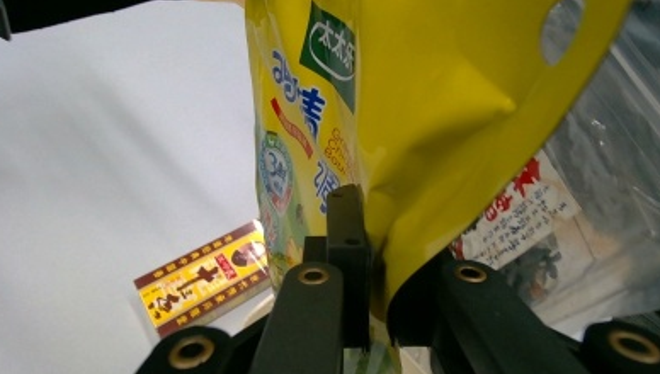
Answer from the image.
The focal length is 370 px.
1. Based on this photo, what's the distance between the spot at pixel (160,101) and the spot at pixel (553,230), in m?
0.46 m
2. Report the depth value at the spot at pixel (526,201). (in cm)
20 cm
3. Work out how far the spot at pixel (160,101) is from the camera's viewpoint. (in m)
0.48 m
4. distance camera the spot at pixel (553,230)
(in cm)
19 cm
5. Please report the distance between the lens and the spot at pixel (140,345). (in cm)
30 cm
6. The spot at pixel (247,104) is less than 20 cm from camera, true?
No
